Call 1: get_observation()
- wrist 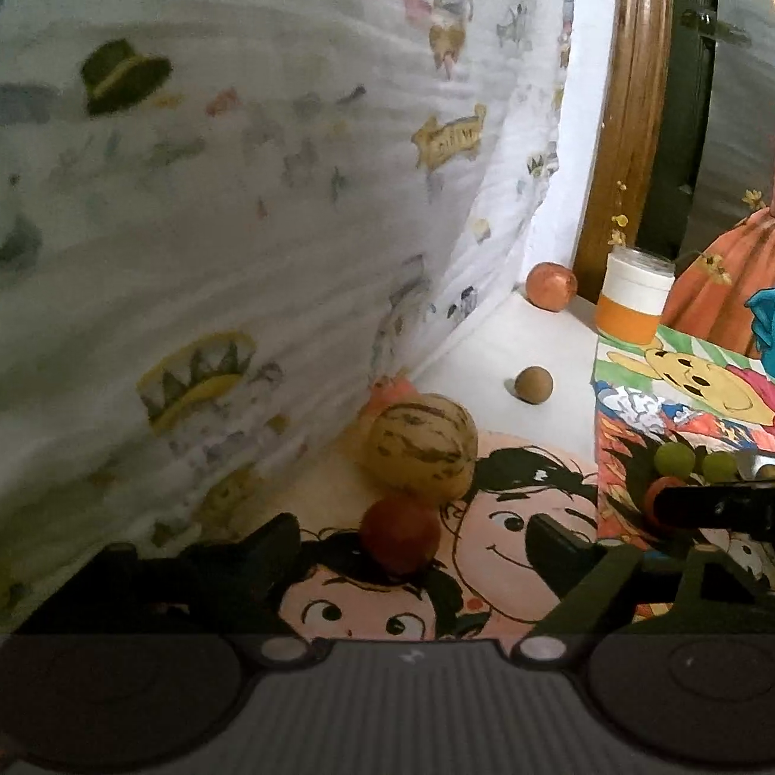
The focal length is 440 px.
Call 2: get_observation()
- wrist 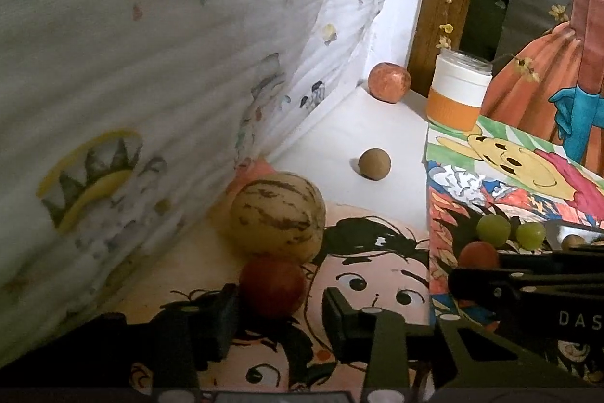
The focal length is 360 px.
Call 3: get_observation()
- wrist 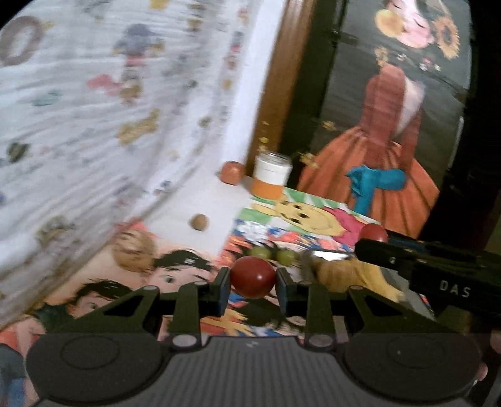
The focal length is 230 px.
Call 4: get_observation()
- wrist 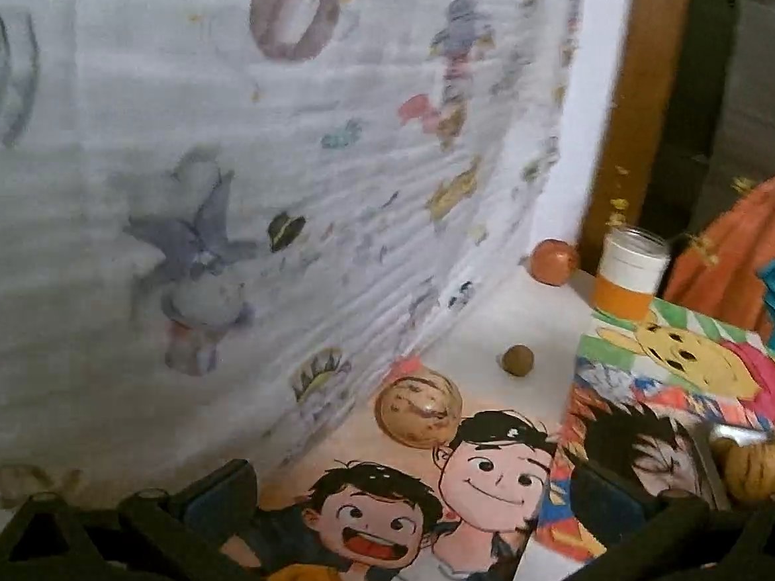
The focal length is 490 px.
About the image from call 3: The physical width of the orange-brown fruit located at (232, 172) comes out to 0.058 metres.
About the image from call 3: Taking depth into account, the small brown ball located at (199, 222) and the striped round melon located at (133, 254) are 0.147 metres apart.
